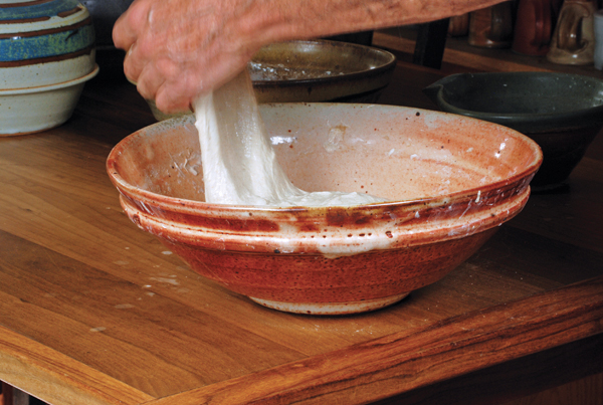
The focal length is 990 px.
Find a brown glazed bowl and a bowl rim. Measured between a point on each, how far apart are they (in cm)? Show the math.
Brown glazed bowl: at (333, 239), depth ≈ 80.5 cm
Bowl rim: at (253, 208), depth ≈ 79.9 cm
Difference in the image plane ≈ 6.9 cm
Depth difference = 80.5 - 79.9 = 0.6 cm
Straight-line distance = √(difference in the image plane² + depth difference²) = √(6.9² + 0.6²) = 6.9 cm
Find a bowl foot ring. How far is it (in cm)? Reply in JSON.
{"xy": [332, 307], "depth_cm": 90.5}
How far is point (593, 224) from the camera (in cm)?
111.8
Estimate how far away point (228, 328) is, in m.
0.912
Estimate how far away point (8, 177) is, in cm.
128.3
